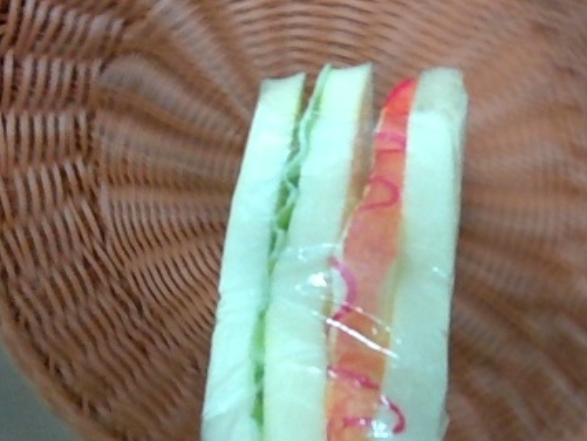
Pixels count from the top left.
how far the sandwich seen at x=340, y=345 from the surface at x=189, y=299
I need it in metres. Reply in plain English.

The direct distance between the sandwich seen at x=340, y=345 and the surface at x=189, y=299 works out to 0.199 metres.

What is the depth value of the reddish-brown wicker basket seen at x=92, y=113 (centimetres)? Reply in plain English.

From the viewpoint of this photo, the reddish-brown wicker basket seen at x=92, y=113 is 30.4 centimetres away.

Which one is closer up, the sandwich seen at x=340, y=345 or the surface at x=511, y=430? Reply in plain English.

Comparing the sandwich seen at x=340, y=345 and the surface at x=511, y=430, the smaller distance from the camera belongs to the sandwich seen at x=340, y=345.

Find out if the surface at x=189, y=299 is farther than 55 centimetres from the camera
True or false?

False

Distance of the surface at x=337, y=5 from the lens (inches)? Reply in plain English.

The surface at x=337, y=5 is at a depth of 10.4 inches.

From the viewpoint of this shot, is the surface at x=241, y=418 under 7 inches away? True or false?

True

